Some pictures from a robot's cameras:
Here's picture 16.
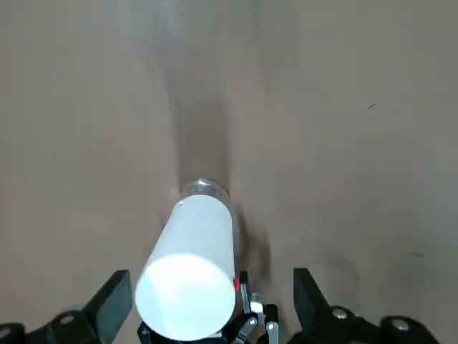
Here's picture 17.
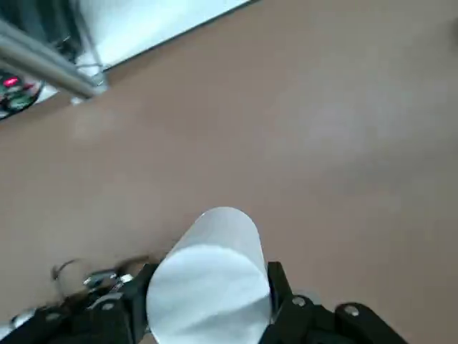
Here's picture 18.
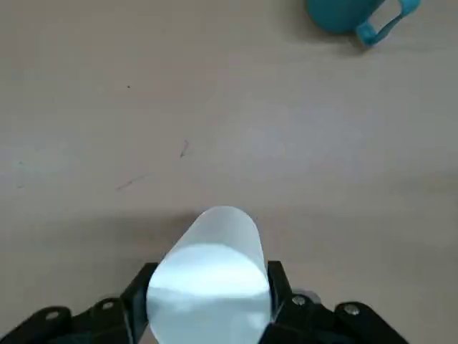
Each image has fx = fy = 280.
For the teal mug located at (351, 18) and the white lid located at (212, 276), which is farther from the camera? the teal mug
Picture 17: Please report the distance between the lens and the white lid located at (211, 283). around 4.6 in
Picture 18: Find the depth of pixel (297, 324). around 3.5 in
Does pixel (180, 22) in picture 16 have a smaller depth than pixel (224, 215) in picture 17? no
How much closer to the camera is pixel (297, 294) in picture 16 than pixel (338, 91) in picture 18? 7.0 in
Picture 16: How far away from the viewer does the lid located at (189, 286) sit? around 6.2 in
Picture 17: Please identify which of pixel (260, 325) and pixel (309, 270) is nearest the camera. pixel (260, 325)
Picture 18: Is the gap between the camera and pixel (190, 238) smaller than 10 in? yes
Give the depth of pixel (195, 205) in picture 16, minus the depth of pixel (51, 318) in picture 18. 5.6 in
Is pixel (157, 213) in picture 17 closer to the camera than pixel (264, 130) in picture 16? no
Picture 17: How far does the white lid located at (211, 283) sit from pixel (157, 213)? around 16.9 in
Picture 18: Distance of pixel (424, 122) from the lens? around 12.0 in
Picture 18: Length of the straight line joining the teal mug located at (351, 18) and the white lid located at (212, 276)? around 11.3 in
